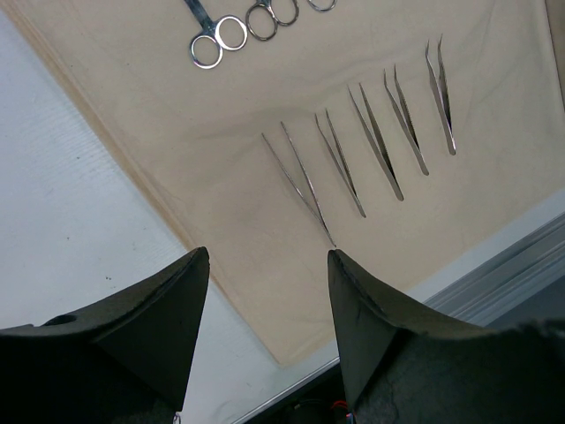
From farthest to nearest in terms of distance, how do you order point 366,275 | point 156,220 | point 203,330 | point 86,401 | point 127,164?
1. point 203,330
2. point 156,220
3. point 127,164
4. point 366,275
5. point 86,401

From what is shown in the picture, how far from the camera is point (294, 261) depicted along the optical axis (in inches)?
14.47

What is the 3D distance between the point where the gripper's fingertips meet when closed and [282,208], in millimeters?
201

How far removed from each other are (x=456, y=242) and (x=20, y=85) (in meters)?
0.457

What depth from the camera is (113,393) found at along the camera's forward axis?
0.068 m

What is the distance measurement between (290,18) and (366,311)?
293 mm

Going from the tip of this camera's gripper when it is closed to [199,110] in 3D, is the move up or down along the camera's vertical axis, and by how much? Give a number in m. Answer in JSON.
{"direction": "up", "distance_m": 0.110}

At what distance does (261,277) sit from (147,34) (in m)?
0.245

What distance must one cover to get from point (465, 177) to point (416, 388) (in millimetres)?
380

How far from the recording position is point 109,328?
0.068 meters

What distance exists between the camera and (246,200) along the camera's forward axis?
338 mm

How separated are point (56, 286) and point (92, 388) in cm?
32.0

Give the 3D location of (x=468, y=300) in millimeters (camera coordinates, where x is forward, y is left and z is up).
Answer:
(438, -239, -108)

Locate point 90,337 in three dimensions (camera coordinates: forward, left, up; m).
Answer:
(0.060, 0.033, -0.021)

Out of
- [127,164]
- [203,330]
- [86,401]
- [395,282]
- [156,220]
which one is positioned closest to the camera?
[86,401]

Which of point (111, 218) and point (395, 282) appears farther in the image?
point (395, 282)

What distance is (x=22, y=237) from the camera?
307mm

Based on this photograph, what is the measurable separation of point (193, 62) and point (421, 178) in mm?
256

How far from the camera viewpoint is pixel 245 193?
0.336m

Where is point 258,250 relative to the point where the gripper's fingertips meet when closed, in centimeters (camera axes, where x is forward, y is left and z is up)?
(20.6, 1.8, -1.8)

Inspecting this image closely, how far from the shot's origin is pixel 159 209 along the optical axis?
32.3 centimetres

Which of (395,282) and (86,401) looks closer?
(86,401)

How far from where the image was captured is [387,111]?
0.344 metres

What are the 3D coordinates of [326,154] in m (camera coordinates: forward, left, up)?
(0.343, -0.045, 0.061)

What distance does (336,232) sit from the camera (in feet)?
1.210

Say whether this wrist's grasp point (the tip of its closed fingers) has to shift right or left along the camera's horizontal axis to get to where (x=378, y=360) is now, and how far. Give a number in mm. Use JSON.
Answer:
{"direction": "right", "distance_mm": 26}

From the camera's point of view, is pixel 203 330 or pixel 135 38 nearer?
pixel 135 38
